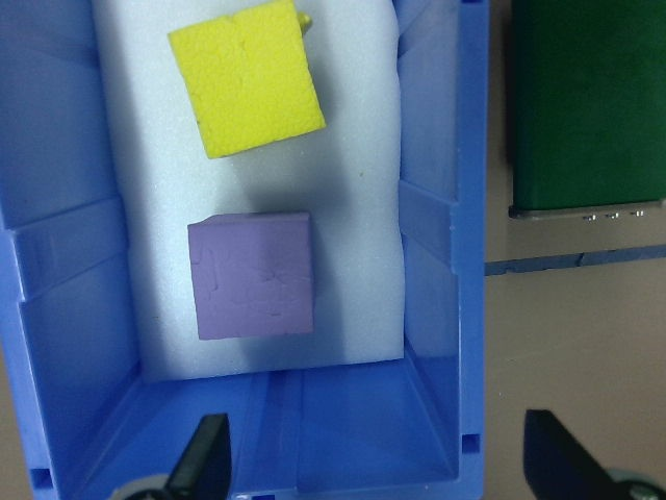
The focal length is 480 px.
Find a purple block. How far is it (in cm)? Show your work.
Position in the image: (251, 260)
Edge pixels: (192, 278), (311, 272)
Apparent size = sqrt((311 - 192)**2 + (278 - 272)**2) = 119 px
Real size ~ 6.0 cm
Depth = focal length * real size / apparent size = 480 * 6.0 / 119 = 24.2 cm
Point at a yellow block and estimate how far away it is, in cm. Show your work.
Position in the image: (241, 61)
Edge pixels: (191, 97), (306, 61)
Apparent size = sqrt((306 - 191)**2 + (97 - 61)**2) = 121 px
Real size ~ 5.6 cm
Depth = focal length * real size / apparent size = 480 * 5.6 / 121 = 22.2 cm
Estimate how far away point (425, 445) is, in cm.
24.8
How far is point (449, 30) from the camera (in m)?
0.196
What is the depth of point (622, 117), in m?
0.260
